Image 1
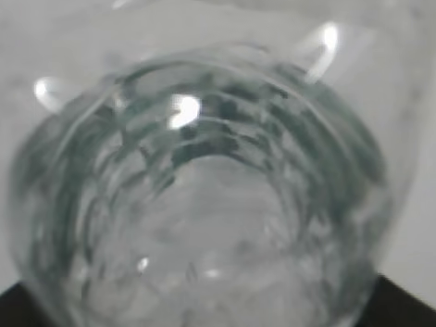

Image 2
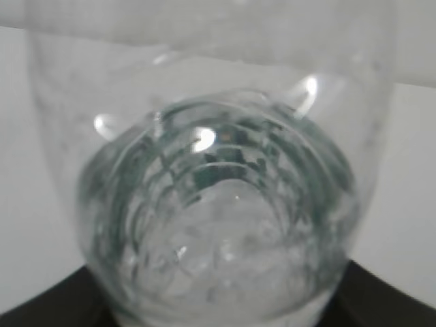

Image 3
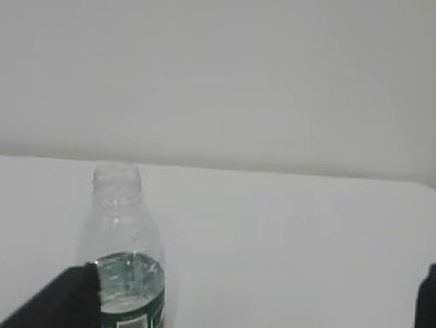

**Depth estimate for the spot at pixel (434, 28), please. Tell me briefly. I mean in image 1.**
The camera is 40.2 cm from the spot at pixel (434, 28).

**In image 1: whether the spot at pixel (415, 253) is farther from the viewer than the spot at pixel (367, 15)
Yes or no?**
No.

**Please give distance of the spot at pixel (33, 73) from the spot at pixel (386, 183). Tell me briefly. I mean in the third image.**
39.9 cm

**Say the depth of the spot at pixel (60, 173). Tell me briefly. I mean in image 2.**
About 28.4 cm.

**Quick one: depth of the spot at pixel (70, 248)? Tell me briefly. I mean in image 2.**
22.4 cm or so.

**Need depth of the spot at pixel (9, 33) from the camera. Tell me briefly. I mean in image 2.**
That's 50.6 cm.

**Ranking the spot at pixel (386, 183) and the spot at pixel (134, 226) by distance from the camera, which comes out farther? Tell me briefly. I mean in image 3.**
That's the spot at pixel (386, 183).

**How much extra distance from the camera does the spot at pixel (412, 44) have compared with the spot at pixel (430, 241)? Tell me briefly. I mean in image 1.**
14.2 cm more distance.

